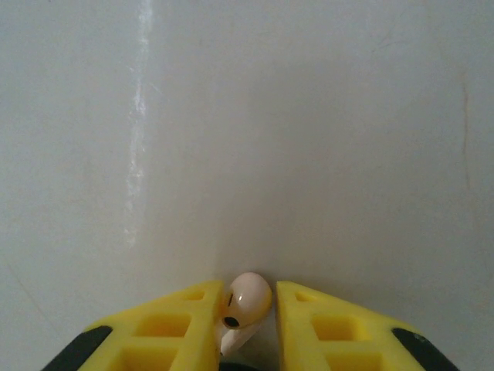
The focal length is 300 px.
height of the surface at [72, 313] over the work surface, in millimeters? 0
